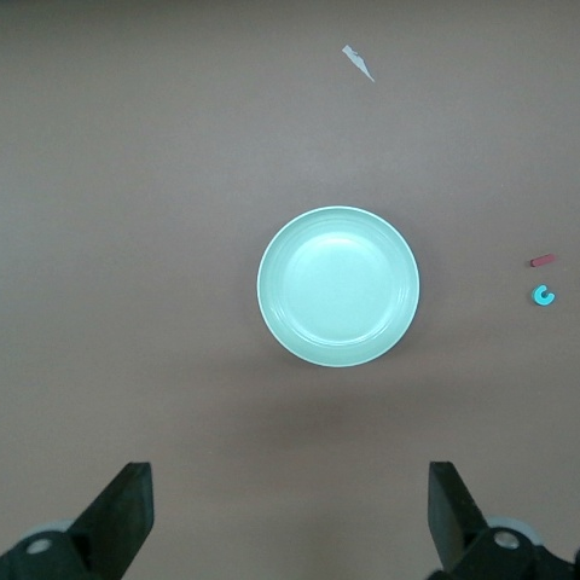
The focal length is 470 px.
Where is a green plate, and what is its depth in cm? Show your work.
Location: (337, 271)
Edges: (257, 286), (418, 286)
Apparent size = 418 - 257 = 161 px
Physical size ≈ 19.6 cm
Distance = focal length * physical size / apparent size = 470 * 19.6 / 161 = 57.2 cm
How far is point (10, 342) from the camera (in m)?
0.619
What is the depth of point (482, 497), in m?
0.620
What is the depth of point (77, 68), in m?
0.576
